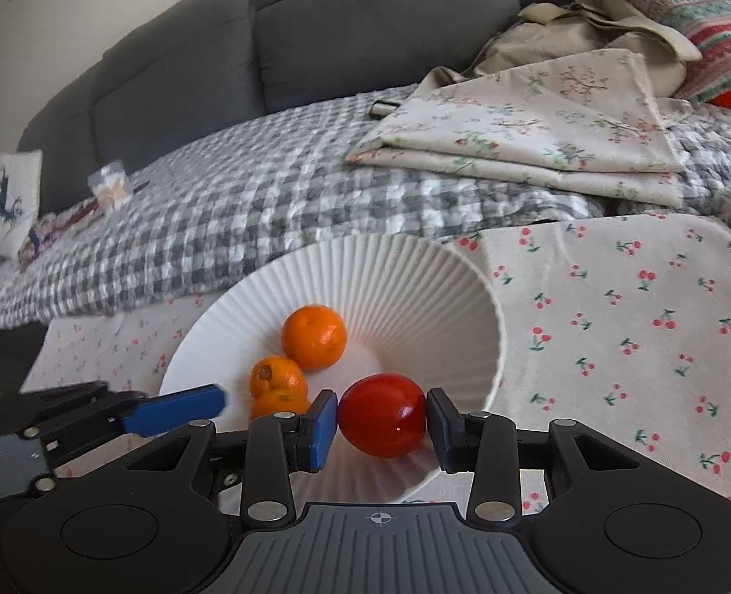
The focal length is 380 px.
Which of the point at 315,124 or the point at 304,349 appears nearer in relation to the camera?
the point at 304,349

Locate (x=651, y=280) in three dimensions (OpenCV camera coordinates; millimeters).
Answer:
(190, -12, 208)

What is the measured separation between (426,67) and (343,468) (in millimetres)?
704

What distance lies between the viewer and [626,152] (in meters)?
0.262

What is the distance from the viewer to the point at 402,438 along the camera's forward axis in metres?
0.124

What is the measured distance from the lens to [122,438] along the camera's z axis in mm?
260

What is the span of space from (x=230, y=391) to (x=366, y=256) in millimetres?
137

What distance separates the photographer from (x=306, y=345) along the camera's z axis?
0.232 m

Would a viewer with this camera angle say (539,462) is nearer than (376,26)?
Yes

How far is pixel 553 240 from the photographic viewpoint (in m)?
0.256

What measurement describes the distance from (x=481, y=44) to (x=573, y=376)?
65.3cm

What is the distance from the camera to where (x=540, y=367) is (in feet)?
0.679

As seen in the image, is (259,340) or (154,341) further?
(154,341)

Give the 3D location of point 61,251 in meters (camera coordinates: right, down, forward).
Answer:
(-0.521, -0.080, 0.512)

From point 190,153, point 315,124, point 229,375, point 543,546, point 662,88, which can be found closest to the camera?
point 543,546

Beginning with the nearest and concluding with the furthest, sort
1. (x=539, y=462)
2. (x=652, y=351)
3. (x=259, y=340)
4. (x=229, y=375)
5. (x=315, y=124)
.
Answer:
(x=539, y=462) → (x=652, y=351) → (x=229, y=375) → (x=259, y=340) → (x=315, y=124)

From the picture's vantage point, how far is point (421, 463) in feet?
0.491

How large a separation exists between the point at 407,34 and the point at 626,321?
66.6 centimetres

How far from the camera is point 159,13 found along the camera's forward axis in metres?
0.836

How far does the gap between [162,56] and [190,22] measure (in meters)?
0.118

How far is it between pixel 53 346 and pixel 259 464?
547 mm

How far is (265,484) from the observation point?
6.5cm

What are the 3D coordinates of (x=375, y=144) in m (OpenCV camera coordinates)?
(0.008, -0.141, 0.340)
